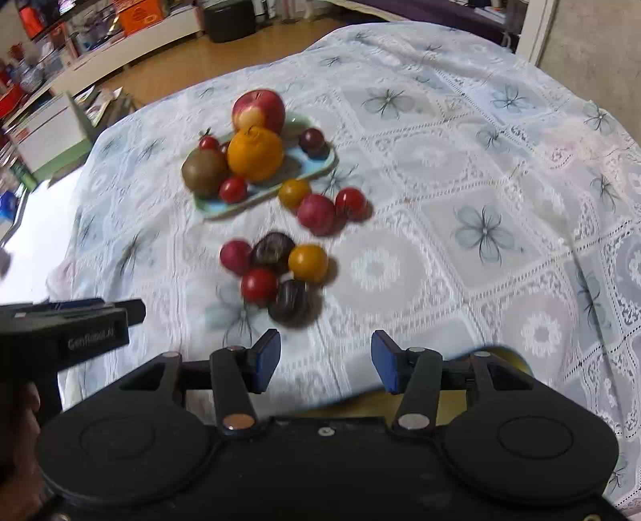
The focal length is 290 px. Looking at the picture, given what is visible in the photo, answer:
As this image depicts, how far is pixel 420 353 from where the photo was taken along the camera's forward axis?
93mm

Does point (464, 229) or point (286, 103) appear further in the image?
point (286, 103)

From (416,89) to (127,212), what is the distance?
1.544ft

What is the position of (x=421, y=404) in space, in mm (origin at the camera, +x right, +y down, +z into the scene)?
(22, 34, 63)

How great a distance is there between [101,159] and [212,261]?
461mm

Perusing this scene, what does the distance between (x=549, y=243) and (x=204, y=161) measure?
0.427 metres

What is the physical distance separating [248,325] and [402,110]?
1.190 ft

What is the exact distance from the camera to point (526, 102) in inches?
15.43

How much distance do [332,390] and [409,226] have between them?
0.178m

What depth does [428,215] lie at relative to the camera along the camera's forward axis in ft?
1.005

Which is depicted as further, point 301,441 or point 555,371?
point 555,371

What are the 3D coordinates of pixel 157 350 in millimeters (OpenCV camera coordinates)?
(-166, 86, 248)

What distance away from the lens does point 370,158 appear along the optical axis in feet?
1.175

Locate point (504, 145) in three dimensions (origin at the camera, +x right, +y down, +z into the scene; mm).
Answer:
(238, -157, 329)

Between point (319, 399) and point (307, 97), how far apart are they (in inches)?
16.72

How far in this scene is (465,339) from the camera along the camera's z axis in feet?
0.781

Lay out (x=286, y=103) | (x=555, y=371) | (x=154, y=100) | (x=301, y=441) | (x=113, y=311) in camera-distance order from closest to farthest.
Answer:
(x=301, y=441) < (x=113, y=311) < (x=555, y=371) < (x=286, y=103) < (x=154, y=100)

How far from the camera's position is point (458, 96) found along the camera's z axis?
46.1 centimetres

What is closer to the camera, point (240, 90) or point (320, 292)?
point (320, 292)

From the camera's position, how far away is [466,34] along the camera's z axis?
54.2 centimetres

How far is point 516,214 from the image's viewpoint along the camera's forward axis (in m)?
0.306

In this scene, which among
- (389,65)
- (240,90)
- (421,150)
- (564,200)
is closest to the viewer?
(564,200)

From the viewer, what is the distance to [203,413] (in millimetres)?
210
